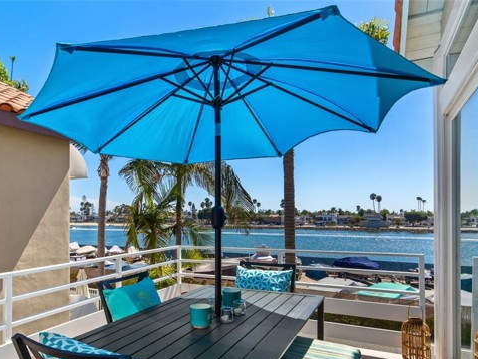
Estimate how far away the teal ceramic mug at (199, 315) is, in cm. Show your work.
Endpoints: (200, 303), (200, 328)
Physical size ~ 16.7 cm
Size in pixels = 328 - 303 = 25 px
Focal length ~ 330 px
Distance from the camera = focal length * physical size / size in pixels = 330 * 16.7 / 25 = 220.4 cm
